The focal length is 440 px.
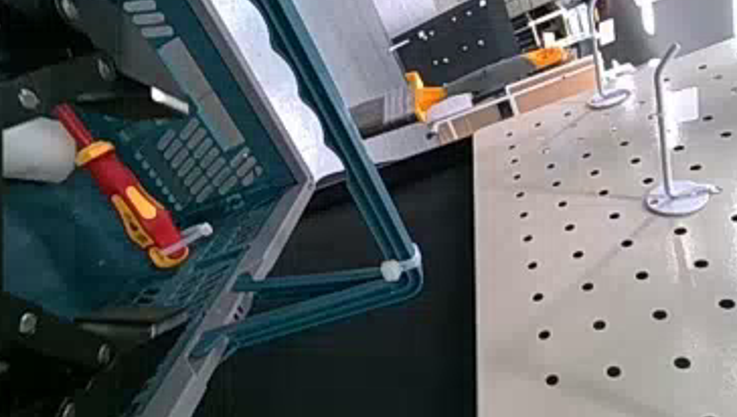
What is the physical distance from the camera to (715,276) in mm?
221

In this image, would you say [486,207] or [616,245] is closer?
[616,245]

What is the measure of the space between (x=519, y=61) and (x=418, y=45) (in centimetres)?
414.9

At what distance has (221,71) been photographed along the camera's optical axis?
314mm

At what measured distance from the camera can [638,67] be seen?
41.5cm

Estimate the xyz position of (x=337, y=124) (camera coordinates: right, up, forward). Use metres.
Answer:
(-0.011, 0.031, 0.160)

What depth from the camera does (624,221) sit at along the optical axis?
28.1 centimetres

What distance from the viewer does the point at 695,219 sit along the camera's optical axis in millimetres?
255

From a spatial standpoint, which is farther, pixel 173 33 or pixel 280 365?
pixel 280 365

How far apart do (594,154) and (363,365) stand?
0.816ft

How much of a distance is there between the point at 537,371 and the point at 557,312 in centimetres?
4.0

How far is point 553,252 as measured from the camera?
28.9 cm

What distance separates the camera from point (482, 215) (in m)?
0.359

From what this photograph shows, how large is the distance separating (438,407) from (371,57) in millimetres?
4170

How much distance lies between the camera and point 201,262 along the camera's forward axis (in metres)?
0.325

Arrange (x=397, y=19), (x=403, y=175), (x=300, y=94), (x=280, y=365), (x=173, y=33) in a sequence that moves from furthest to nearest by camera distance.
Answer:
1. (x=397, y=19)
2. (x=403, y=175)
3. (x=280, y=365)
4. (x=173, y=33)
5. (x=300, y=94)

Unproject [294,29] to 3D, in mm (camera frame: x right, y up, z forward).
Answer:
(-24, 58, 143)
